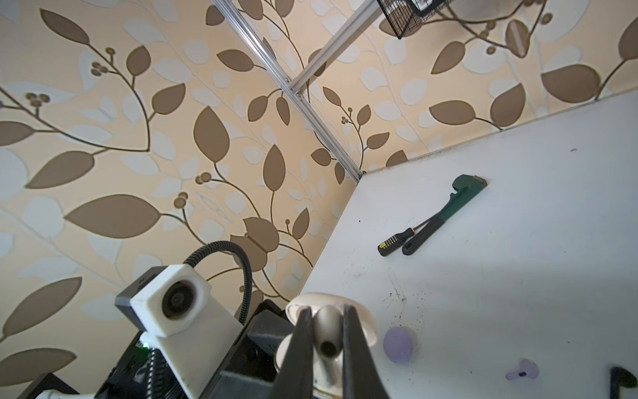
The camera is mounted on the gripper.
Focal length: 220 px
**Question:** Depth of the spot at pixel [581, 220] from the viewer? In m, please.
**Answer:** 0.330

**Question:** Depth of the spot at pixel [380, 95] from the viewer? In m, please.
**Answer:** 0.690

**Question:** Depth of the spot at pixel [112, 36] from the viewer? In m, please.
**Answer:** 0.549

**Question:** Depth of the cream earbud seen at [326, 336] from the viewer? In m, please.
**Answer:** 0.082

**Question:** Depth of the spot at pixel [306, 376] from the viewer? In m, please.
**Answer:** 0.061

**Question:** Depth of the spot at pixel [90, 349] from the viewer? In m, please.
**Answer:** 0.452

